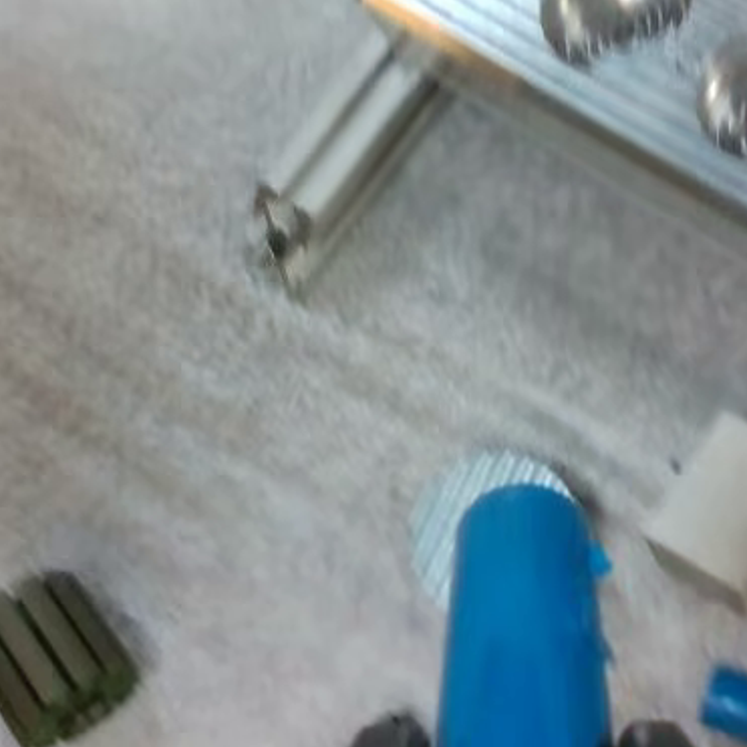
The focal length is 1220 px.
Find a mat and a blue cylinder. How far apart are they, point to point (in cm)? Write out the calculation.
Mat: pixel (198, 403), depth ≈ 40.8 cm
Blue cylinder: pixel (516, 705), depth ≈ 10.6 cm
Difference in the image plane ≈ 9.9 cm
Depth difference = 40.8 - 10.6 = 30.2 cm
Total distance = sqrt(difference in the image plane^2 + depth difference^2) = sqrt(9.9^2 + 30.2^2) = 31.8 cm
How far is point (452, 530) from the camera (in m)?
0.34
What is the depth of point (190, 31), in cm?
44.1
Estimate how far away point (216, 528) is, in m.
0.40
